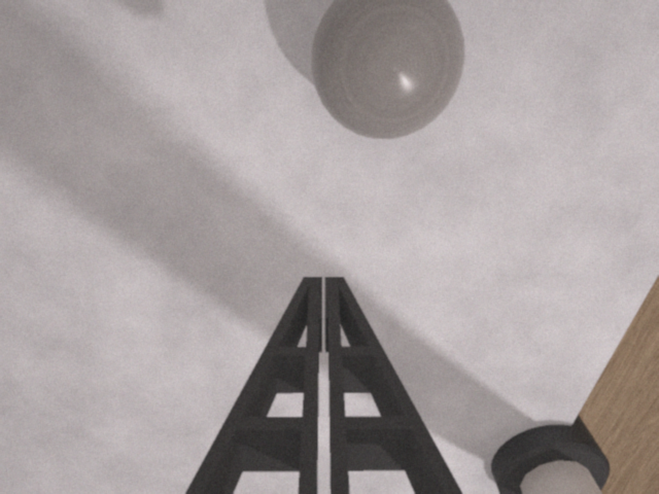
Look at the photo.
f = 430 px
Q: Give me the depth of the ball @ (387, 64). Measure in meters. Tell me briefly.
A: Measured from the camera, the ball @ (387, 64) is 0.159 m away.
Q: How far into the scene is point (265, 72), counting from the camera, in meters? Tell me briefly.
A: The depth of point (265, 72) is 0.222 m.
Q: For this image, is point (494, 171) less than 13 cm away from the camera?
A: Nope.
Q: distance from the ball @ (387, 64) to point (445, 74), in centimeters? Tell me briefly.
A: The Euclidean distance from the ball @ (387, 64) to point (445, 74) measures 2.5 cm.
